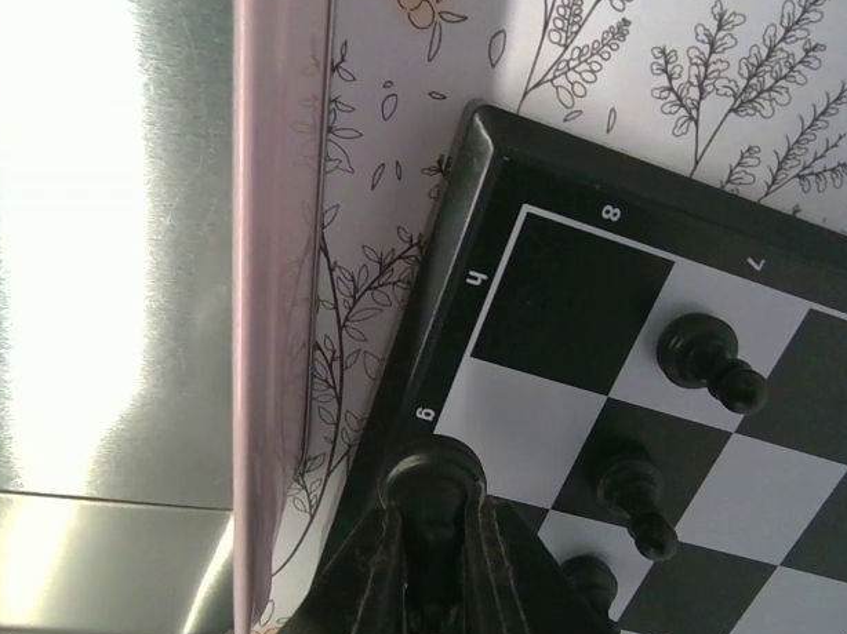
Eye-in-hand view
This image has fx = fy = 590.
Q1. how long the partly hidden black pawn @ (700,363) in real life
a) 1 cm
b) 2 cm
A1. b

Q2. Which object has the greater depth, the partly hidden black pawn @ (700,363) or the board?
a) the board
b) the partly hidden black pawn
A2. a

